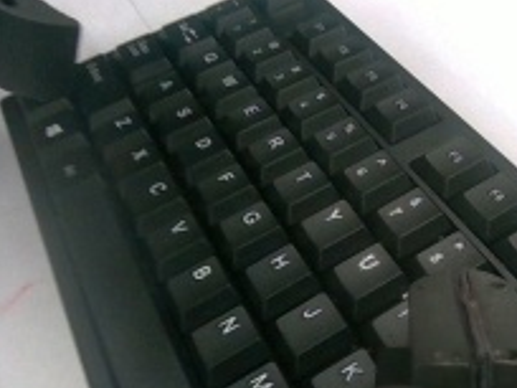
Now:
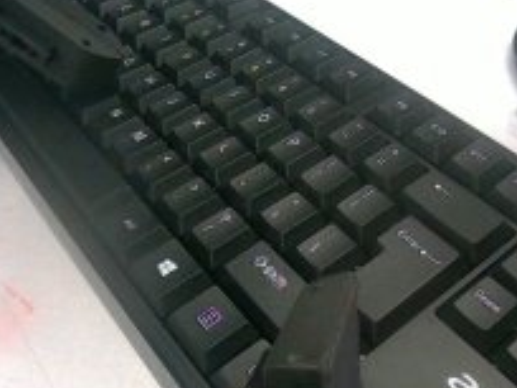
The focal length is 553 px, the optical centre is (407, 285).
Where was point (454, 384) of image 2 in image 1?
out of view
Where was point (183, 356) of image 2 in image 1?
out of view
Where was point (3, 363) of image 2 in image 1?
out of view
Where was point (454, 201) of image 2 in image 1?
out of view
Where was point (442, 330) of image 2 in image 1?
out of view
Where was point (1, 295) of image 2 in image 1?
out of view
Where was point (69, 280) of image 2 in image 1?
out of view
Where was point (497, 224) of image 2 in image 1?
out of view
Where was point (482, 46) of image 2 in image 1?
out of view
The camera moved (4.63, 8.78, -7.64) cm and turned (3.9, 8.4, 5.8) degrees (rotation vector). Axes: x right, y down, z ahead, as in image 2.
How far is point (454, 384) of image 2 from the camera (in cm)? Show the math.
In image 1: out of view, so can't triangulate
Depth ≈ 13.9 cm
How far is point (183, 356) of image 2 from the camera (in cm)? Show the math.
In image 1: out of view, so can't triangulate
Depth ≈ 14.6 cm
